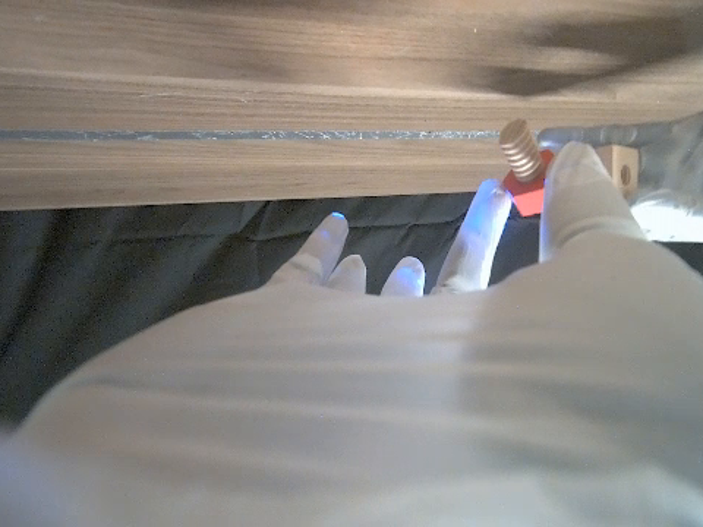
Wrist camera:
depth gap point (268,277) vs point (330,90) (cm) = 33
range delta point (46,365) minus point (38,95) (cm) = 30
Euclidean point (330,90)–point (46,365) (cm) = 59
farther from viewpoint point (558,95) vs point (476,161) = point (476,161)
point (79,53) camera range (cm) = 21
